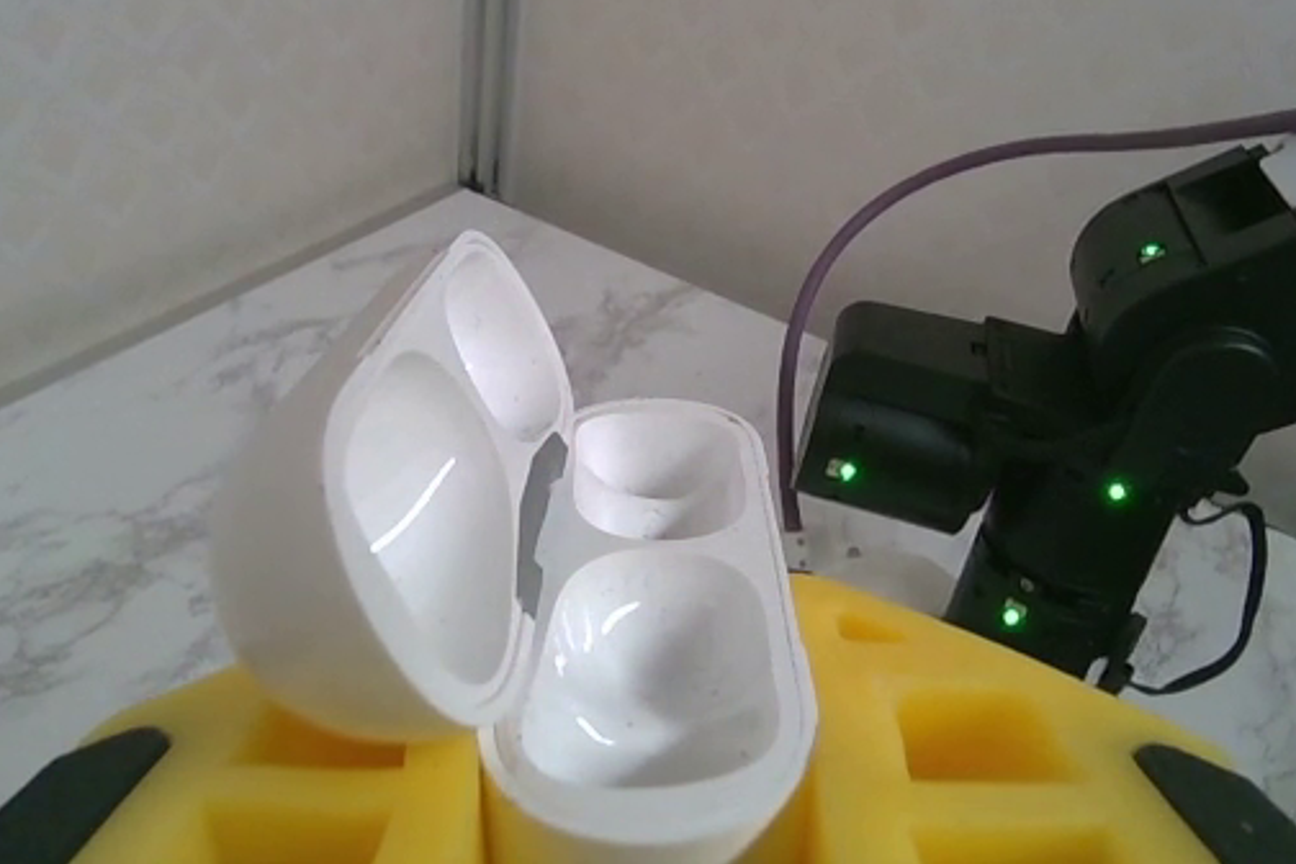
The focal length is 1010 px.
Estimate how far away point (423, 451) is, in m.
0.069
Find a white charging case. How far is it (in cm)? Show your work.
Location: (448, 554)
Edges: (317, 363), (769, 825)
Size in the image = sqrt((769 - 317)^2 + (825 - 363)^2) = 646 px
Real size ≈ 3.9 cm
Depth = focal length * real size / size in the image = 1010 * 3.9 / 646 = 6.1 cm
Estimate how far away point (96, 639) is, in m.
0.451
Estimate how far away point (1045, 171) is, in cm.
68.6
